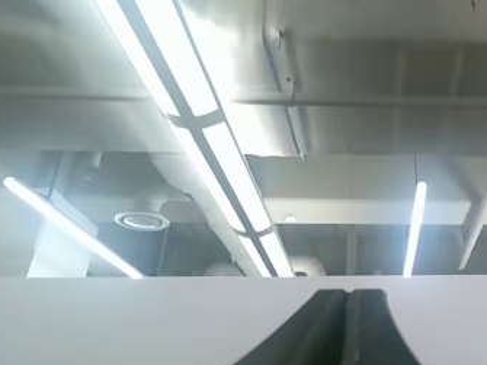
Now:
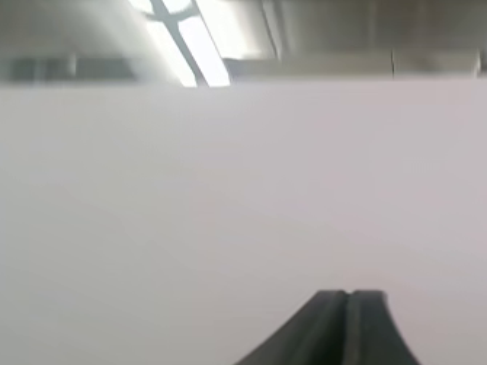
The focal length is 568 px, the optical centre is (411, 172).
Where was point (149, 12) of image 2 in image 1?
[174, 115]
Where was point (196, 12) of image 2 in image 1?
[222, 117]
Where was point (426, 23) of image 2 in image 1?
[451, 130]
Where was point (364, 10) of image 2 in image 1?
[389, 117]
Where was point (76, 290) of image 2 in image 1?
out of view
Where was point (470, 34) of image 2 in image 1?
out of view
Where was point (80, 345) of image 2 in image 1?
out of view
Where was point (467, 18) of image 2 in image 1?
out of view
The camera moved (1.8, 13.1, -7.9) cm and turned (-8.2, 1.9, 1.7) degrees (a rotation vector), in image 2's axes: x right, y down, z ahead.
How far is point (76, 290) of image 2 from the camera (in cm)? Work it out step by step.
Same point in image 1: out of view, so can't triangulate
Estimated depth: about 56.0 cm
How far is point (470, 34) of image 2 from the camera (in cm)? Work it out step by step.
Same point in image 1: out of view, so can't triangulate
Estimated depth: about 280.2 cm
